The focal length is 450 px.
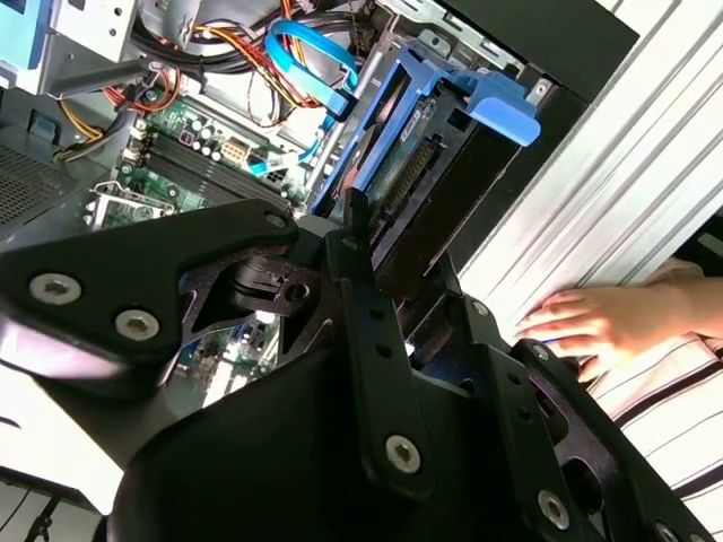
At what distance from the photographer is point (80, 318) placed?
0.063m

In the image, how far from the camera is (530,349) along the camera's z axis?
0.120 metres

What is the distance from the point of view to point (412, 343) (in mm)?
133

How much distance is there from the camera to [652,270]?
46.9 centimetres

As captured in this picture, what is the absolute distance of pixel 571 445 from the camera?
4.03 inches

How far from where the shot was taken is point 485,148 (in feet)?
0.383

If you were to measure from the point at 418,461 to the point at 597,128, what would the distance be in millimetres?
421

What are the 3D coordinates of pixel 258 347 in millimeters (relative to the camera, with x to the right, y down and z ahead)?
(-112, 86, 492)

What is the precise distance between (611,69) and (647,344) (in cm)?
34.2

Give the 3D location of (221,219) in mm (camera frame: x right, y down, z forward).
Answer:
(-31, -11, 99)

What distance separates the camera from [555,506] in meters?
0.070

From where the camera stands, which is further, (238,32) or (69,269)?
(238,32)

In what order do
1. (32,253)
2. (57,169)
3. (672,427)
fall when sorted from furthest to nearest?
1. (672,427)
2. (57,169)
3. (32,253)

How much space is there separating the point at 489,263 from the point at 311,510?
1.428ft

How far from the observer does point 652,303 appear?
0.463 metres

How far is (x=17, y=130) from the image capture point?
1.270ft

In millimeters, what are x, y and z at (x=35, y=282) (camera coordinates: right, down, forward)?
(-47, 2, 65)

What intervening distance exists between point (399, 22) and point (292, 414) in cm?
23.4

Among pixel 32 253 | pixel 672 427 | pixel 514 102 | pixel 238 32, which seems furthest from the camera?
pixel 672 427

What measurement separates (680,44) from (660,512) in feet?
1.385

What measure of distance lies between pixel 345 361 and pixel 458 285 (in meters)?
0.064

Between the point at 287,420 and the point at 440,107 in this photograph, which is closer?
the point at 287,420

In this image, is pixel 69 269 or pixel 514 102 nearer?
pixel 69 269
